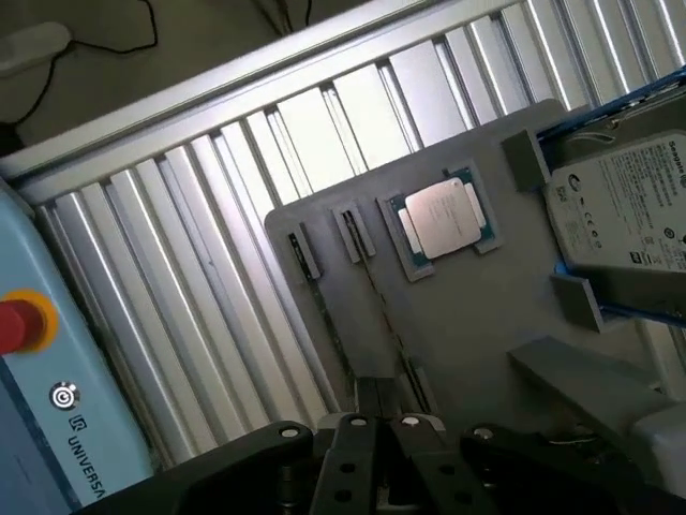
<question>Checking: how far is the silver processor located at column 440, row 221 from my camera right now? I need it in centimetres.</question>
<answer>roughly 25.9 cm</answer>
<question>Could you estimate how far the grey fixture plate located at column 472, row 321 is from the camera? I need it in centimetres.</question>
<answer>roughly 27.7 cm</answer>
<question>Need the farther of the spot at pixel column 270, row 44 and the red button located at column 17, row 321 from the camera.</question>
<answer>the spot at pixel column 270, row 44</answer>
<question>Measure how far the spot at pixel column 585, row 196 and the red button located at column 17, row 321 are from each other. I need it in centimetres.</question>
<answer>roughly 31.1 cm</answer>
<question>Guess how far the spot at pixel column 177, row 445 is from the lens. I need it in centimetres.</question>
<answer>roughly 29.2 cm</answer>
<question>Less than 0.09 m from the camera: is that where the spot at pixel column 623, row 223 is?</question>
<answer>no</answer>
